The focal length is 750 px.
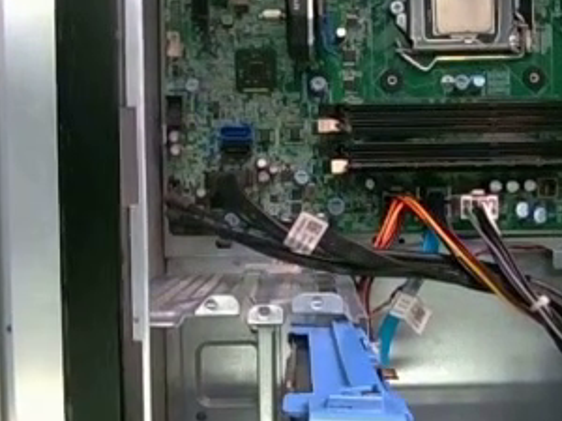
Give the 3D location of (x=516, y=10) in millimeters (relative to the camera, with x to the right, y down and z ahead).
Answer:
(123, -105, 382)

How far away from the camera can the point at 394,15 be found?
1.273 ft

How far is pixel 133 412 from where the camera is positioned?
0.800ft

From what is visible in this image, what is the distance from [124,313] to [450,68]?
230 millimetres

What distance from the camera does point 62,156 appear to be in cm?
23.6

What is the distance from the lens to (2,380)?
41.8cm

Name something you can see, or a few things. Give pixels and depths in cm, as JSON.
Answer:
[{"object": "cage floor", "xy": [244, 367], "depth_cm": 41.0}]

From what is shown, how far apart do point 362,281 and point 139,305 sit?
0.421 feet

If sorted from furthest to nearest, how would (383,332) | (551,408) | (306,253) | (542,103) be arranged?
(551,408)
(542,103)
(383,332)
(306,253)

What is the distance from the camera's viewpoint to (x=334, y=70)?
390mm

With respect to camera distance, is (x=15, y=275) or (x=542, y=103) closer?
(x=542, y=103)

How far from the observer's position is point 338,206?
0.39 metres

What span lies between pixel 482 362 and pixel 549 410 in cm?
4.7

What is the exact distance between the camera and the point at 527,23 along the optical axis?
1.262 ft

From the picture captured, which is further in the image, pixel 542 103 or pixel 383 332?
pixel 542 103

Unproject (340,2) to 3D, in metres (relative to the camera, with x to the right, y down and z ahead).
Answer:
(0.031, -0.109, 0.388)

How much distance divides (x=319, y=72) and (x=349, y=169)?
56 millimetres

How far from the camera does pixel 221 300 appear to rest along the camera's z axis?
256 millimetres
